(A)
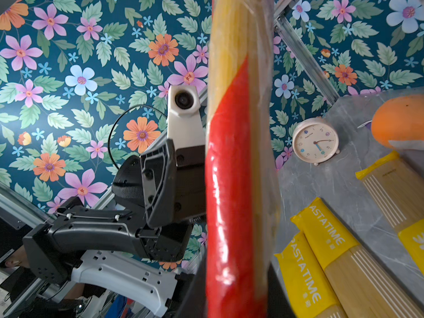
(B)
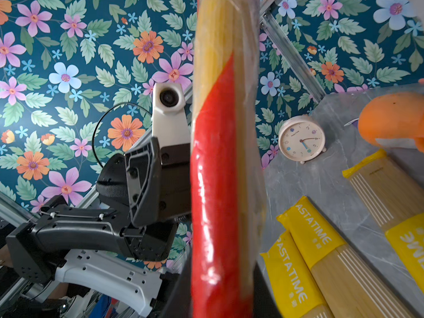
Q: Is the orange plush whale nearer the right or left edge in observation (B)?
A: right
